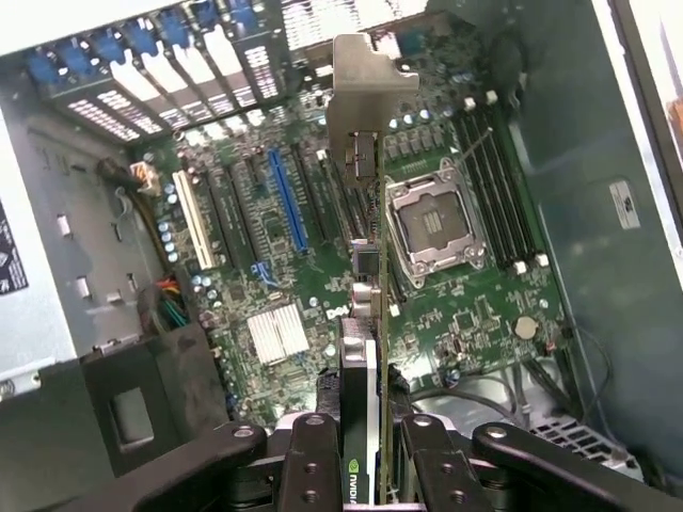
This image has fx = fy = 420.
Operator: i need the depth for the point at (x=93, y=155)
In inches, please. Leave out the unit.
Robot: 13.5
Operator: From the camera's point of view, how much farther is the point at (x=552, y=315) than the point at (x=88, y=235), in inches? Leave out the unit.
Robot: 3.2
Operator: What's the distance to the point at (x=242, y=372) from the camera position, in inches? Leave out the unit.
Robot: 15.0
Operator: Which of the point at (x=431, y=224) and the point at (x=15, y=339) is at the front, depth-wise?
Robot: point at (x=15, y=339)
Operator: What distance separates the point at (x=89, y=40) from the camera, in inches? Leave out the unit.
Robot: 10.4
